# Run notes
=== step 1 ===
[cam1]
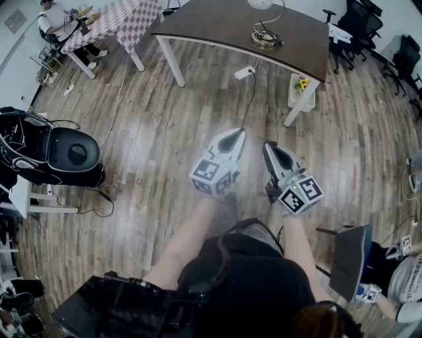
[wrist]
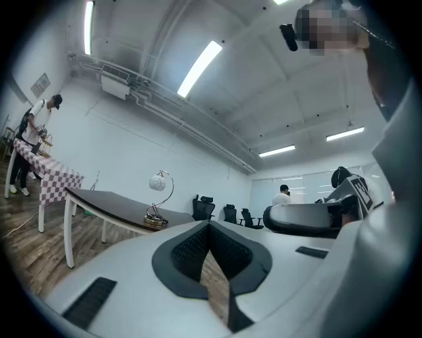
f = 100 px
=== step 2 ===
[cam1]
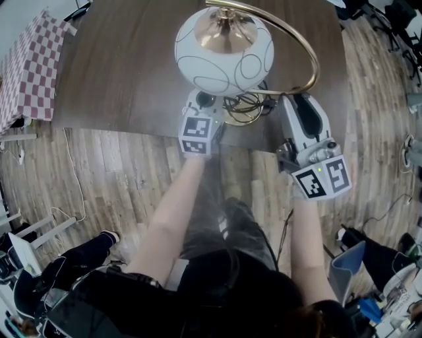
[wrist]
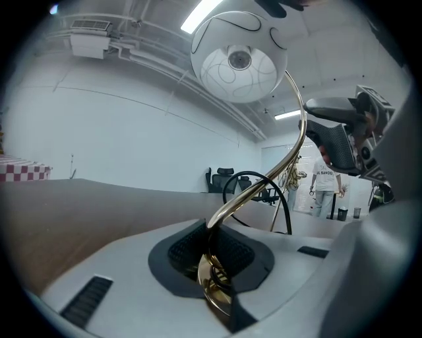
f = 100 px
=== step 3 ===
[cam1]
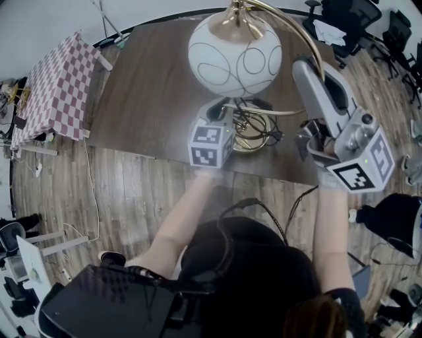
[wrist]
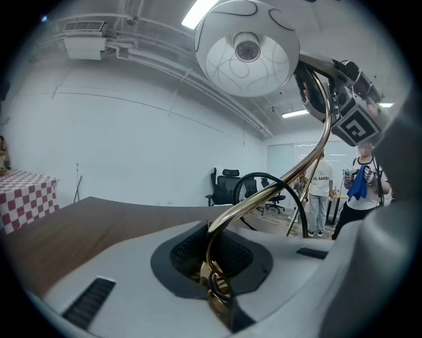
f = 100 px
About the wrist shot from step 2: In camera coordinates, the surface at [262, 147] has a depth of 3.63 m.
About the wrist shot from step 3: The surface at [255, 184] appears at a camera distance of 2.81 m.
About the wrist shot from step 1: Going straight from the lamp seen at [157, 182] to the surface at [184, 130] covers 2.20 m.
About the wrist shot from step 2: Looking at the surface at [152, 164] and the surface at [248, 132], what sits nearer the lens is the surface at [152, 164].
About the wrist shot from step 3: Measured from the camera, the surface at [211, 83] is 1.48 m away.
